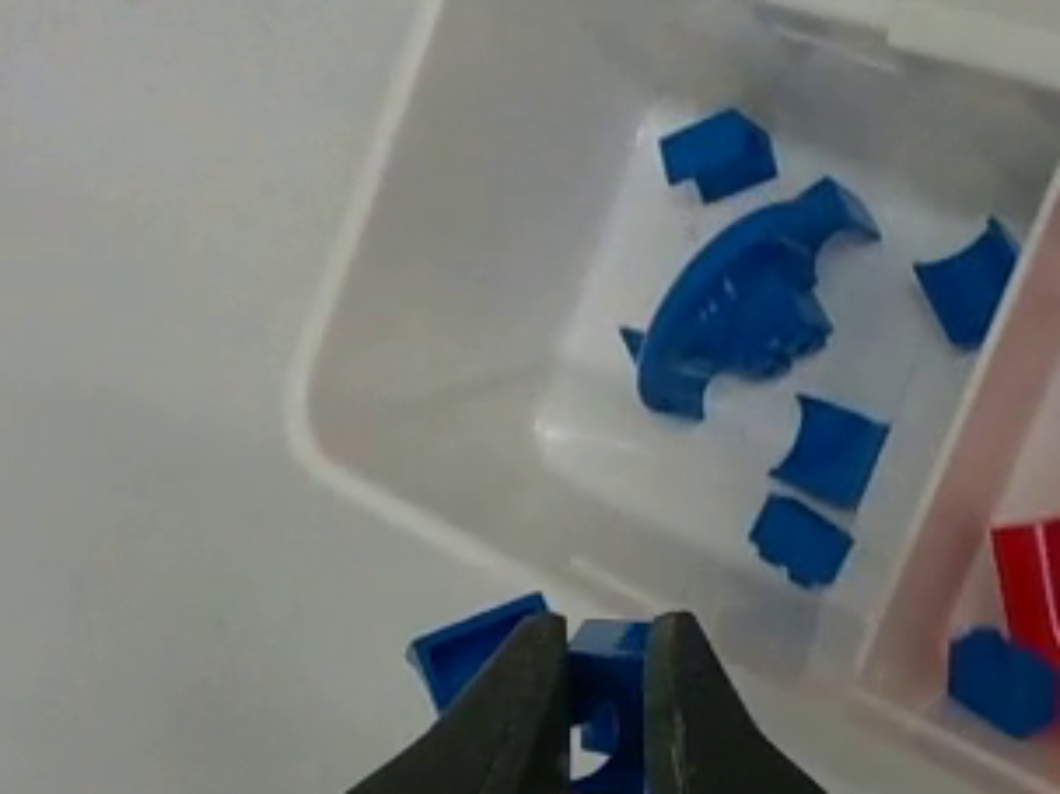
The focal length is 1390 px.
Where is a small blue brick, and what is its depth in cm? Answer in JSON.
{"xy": [998, 680], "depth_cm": 20.8}
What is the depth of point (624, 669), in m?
0.14
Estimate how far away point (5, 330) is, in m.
0.36
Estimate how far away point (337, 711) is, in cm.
30.0
